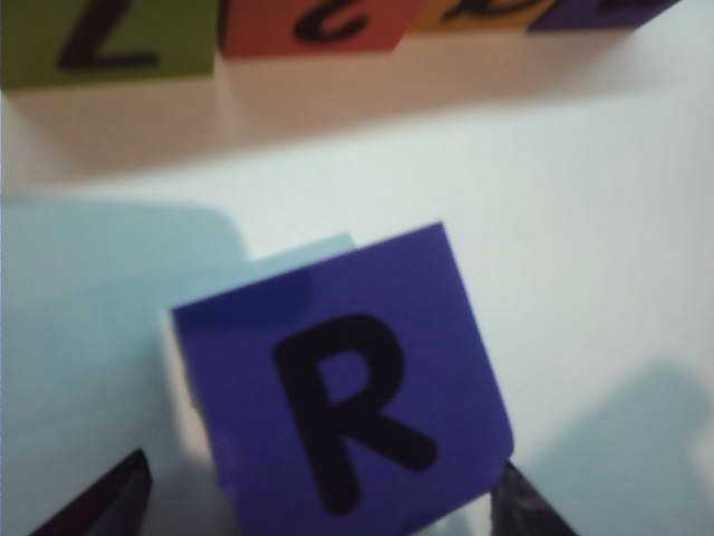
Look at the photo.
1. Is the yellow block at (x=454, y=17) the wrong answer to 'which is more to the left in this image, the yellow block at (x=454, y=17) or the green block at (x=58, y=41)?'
yes
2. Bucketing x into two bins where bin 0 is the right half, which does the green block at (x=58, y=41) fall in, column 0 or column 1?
column 1
